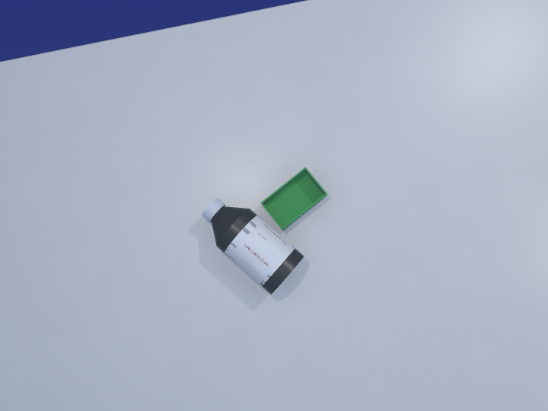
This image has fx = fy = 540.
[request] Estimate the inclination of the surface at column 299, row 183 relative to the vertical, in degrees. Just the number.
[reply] 89
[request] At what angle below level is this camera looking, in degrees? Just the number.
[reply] 85
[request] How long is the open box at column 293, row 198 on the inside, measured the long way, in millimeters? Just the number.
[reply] 70
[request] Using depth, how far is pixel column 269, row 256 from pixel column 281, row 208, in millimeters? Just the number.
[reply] 88
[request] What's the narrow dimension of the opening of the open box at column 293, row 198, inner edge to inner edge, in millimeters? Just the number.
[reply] 41
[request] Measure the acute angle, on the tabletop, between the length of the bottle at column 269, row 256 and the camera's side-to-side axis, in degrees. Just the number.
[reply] 41
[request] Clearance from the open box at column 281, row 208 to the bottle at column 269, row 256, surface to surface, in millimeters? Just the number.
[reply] 7
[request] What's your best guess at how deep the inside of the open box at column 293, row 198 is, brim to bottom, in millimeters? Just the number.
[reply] 25
